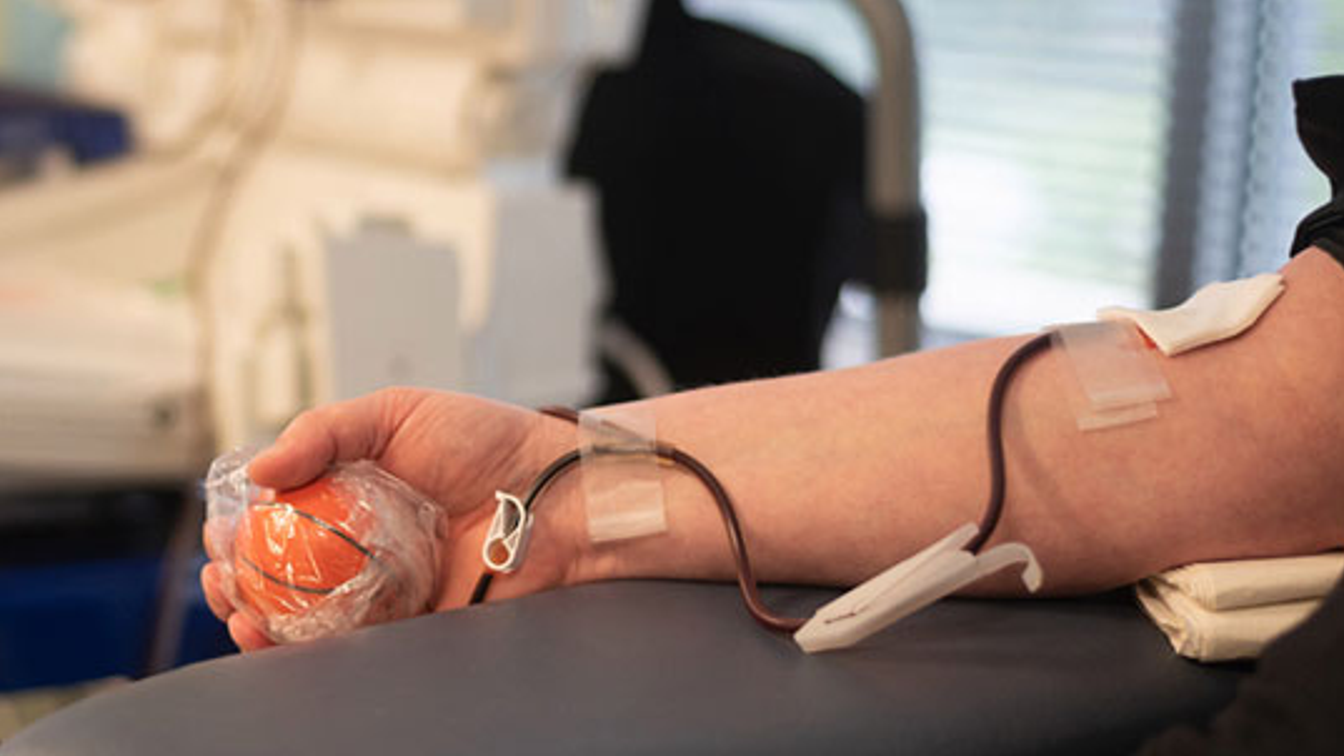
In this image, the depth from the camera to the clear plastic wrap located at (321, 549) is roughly 44 inches.
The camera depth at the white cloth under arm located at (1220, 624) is 43 inches.
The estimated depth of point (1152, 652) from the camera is 44 inches.
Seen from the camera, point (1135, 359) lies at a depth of 45 inches.
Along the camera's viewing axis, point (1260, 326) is 44 inches out.
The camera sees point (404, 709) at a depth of 39 inches.
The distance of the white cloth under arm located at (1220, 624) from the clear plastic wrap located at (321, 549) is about 11 inches.
